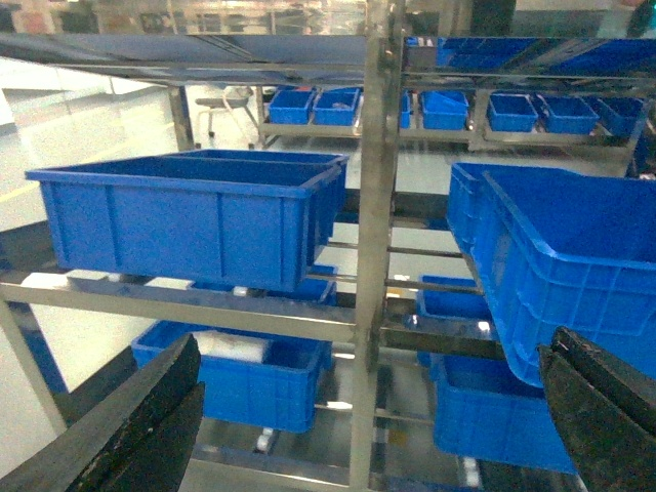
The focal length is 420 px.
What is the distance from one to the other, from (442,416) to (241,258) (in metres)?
0.53

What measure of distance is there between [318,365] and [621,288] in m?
0.65

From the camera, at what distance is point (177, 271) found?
0.68 meters

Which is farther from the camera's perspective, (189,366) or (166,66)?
(166,66)

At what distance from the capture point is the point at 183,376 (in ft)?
0.29

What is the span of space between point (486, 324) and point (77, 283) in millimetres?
664

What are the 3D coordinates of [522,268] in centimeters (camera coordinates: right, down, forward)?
(21.9, 1.4, 48.8)

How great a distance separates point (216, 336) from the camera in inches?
35.51

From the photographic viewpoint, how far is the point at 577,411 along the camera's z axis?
0.09m

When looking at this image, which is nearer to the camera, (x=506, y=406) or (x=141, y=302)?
(x=141, y=302)

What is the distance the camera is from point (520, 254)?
50.3 cm

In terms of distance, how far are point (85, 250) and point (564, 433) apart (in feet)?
2.54

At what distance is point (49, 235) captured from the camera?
30.48 inches

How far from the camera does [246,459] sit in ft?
2.80

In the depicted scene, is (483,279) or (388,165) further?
(483,279)

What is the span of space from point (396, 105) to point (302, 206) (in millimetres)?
224

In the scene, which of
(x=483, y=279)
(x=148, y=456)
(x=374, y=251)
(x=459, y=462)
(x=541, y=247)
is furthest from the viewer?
(x=459, y=462)

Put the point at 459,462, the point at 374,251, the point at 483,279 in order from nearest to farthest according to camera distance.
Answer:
the point at 374,251, the point at 483,279, the point at 459,462

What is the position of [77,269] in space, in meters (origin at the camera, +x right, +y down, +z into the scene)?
(-0.501, 0.026, 0.792)

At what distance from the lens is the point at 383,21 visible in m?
0.41

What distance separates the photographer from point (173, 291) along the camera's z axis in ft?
2.20

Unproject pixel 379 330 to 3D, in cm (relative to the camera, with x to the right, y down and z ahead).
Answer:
(6.2, 10.9, 60.1)

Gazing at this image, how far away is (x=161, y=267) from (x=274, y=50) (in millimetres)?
384
